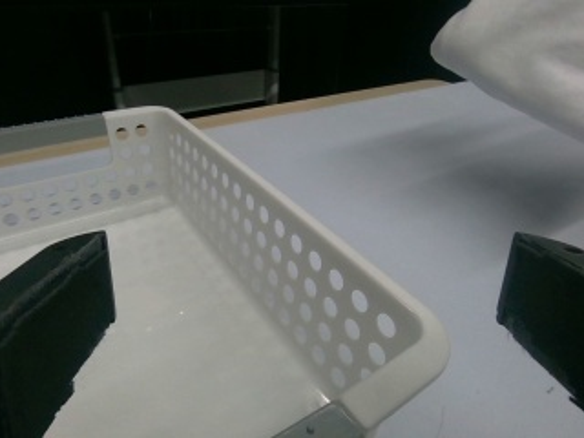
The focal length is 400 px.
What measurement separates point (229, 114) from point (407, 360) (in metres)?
0.453

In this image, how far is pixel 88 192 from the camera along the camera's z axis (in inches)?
11.22

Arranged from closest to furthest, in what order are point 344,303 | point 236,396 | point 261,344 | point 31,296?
point 31,296 → point 344,303 → point 236,396 → point 261,344

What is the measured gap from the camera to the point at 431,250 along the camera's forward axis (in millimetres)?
291

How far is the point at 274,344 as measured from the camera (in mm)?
211

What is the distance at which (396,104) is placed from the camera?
1.851 ft

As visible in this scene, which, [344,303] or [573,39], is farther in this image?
[573,39]

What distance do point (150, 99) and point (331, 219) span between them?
146.0 cm

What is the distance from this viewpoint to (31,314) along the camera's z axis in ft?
0.206

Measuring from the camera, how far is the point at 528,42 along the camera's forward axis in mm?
286

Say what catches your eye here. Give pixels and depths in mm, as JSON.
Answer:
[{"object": "towel", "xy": [557, 62], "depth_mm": 273}, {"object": "basket", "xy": [340, 302], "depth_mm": 166}]

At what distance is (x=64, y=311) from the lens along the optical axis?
72 mm

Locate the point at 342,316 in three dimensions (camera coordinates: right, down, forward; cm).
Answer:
(2.1, 4.1, 16.7)

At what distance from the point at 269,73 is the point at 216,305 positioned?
1664 mm

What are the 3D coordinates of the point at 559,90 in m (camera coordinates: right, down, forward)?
(0.173, -0.084, 0.265)

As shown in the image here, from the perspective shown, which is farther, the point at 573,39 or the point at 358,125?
the point at 358,125

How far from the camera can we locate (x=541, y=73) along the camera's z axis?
27.6cm

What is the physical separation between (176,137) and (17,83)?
1.621 meters
